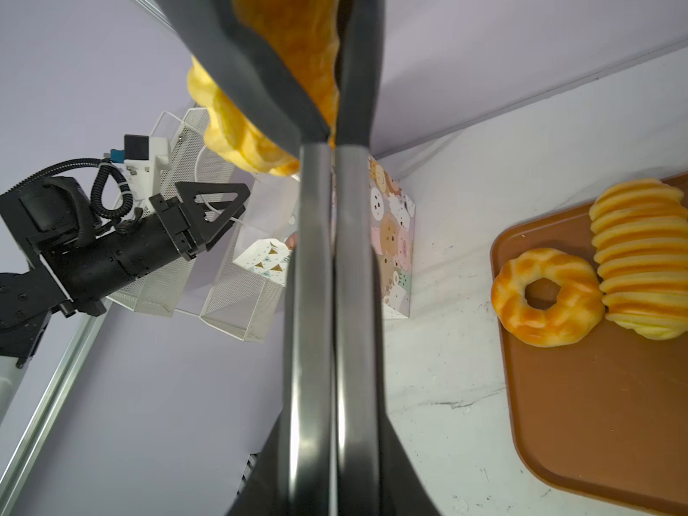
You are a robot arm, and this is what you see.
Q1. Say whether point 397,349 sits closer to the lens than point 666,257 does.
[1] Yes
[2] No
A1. 2

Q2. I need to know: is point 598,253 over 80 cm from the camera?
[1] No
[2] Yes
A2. 1

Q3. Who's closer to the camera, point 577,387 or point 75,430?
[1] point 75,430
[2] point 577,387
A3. 2

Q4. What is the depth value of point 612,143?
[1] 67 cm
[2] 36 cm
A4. 2

